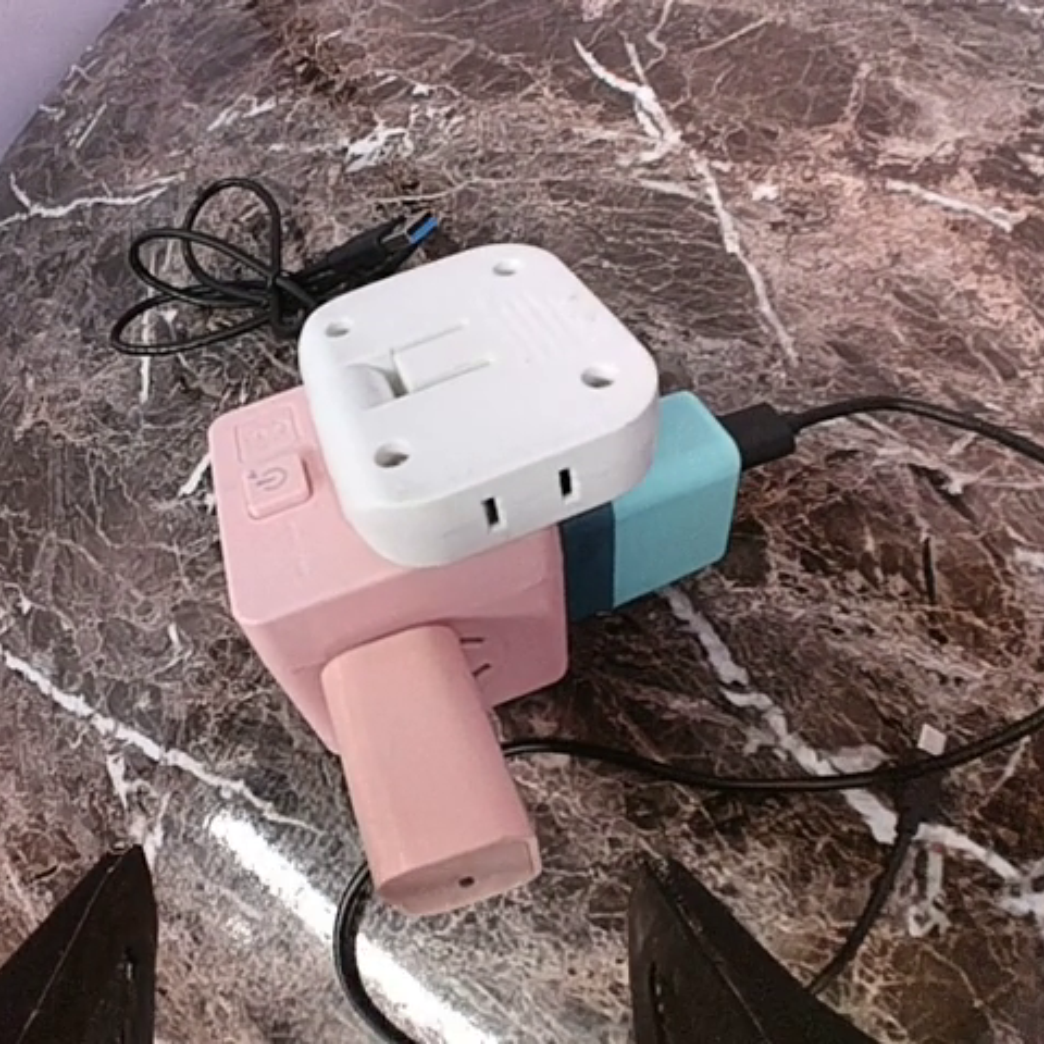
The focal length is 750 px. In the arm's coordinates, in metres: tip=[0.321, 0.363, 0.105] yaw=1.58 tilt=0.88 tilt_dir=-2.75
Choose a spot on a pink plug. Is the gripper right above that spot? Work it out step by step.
Pink plug: at (427, 760)
Going straight down, the gripper lands at: (469, 885)
Offset right in the image ≈ -0.006 m
Offset up in the image ≈ 0.021 m
Image right, in the arm's axes = (cos(yaw), sin(yaw)) = (cos(1.58), sin(1.58)) = (-0.009, 1.000)
Image up, in the arm's axes = (-sin(yaw), cos(yaw)) = (-1.000, -0.009)
Move = offset right × image right + offset up × image up = -0.006 × (-0.009, 1.000) + 0.021 × (-1.000, -0.009) = (-0.021, -0.006) m
Goal = tip + move = (0.321, 0.363) + (-0.021, -0.006) = (0.300, 0.357) m
Distance to move = √((-0.021)² + (-0.006)²) = 0.022 m
Lined up (within 0.02 m)? 0.022 ≥ 0.02, so no
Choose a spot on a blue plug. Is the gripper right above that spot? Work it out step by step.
Blue plug: at (673, 518)
Going straight down, the gripper lands at: (469, 885)
Offset right in the image ≈ 0.034 m
Offset up in the image ≈ 0.069 m
Image right, in the arm's axes = (cos(yaw), sin(yaw)) = (cos(1.58), sin(1.58)) = (-0.009, 1.000)
Image up, in the arm's axes = (-sin(yaw), cos(yaw)) = (-1.000, -0.009)
Move = offset right × image right + offset up × image up = 0.034 × (-0.009, 1.000) + 0.069 × (-1.000, -0.009) = (-0.069, 0.033) m
Goal = tip + move = (0.321, 0.363) + (-0.069, 0.033) = (0.252, 0.396) m
Distance to move = √((-0.069)² + 0.033²) = 0.076 m
Lined up (within 0.02 m)? 0.076 ≥ 0.02, so no
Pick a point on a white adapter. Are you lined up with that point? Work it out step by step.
White adapter: at (477, 401)
Going straight down, the gripper lands at: (469, 885)
Offset right in the image ≈ 0.009 m
Offset up in the image ≈ 0.077 m
Image right, in the arm's axes = (cos(yaw), sin(yaw)) = (cos(1.58), sin(1.58)) = (-0.009, 1.000)
Image up, in the arm's axes = (-sin(yaw), cos(yaw)) = (-1.000, -0.009)
Move = offset right × image right + offset up × image up = 0.009 × (-0.009, 1.000) + 0.077 × (-1.000, -0.009) = (-0.077, 0.008) m
Goal = tip + move = (0.321, 0.363) + (-0.077, 0.008) = (0.244, 0.371) m
Distance to move = √((-0.077)² + 0.008²) = 0.077 m
Lined up (within 0.02 m)? 0.077 ≥ 0.02, so no
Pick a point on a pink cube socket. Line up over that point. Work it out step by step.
Pink cube socket: at (359, 579)
Going straight down, the gripper lands at: (469, 885)
Offset right in the image ≈ -0.015 m
Offset up in the image ≈ 0.050 m
Image right, in the arm's axes = (cos(yaw), sin(yaw)) = (cos(1.58), sin(1.58)) = (-0.009, 1.000)
Image up, in the arm's axes = (-sin(yaw), cos(yaw)) = (-1.000, -0.009)
Move = offset right × image right + offset up × image up = -0.015 × (-0.009, 1.000) + 0.050 × (-1.000, -0.009) = (-0.050, -0.015) m
Goal = tip + move = (0.321, 0.363) + (-0.050, -0.015) = (0.271, 0.348) m
Distance to move = √((-0.050)² + (-0.015)²) = 0.052 m
Lined up already (within 0.02 m)? 0.052 ≥ 0.02, so no
